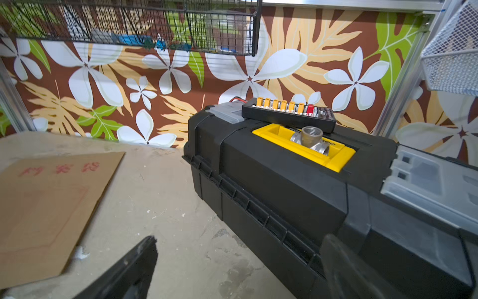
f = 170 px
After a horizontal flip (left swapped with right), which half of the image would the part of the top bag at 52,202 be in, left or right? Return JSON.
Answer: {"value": "right"}
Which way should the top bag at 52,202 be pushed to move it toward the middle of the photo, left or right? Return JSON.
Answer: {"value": "right"}
